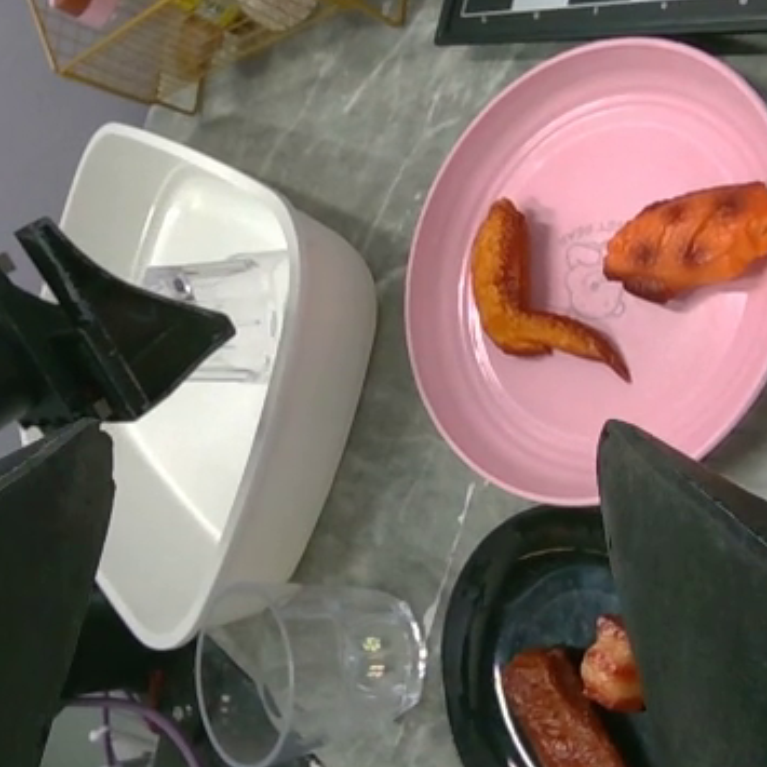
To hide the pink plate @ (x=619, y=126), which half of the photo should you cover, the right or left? Right.
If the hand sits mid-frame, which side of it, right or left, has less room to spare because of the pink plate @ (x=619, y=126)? Right.
